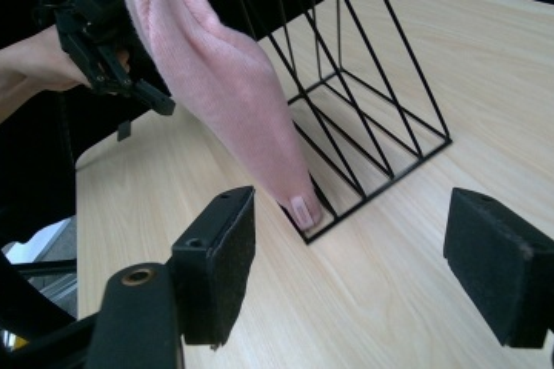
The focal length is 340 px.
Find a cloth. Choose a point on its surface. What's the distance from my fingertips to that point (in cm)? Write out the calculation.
Where the fingertips would meet: pixel (344, 210), depth ≈ 11.2 cm
Cloth: pixel (213, 65), depth ≈ 19.8 cm
Ahead = object depth - fingertip depth = 19.8 - 11.2 = 8.6 cm
Right of the fingertips ≈ -7.1 cm
Down from the fingertips ≈ -8.0 cm
Distance = √(ahead² + right² + down²) = √(8.6² + (-7.1)² + (-8.0)²) = 13.7 cm
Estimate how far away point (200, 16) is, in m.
0.202
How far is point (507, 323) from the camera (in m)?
0.073
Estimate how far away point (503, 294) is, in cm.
7.4
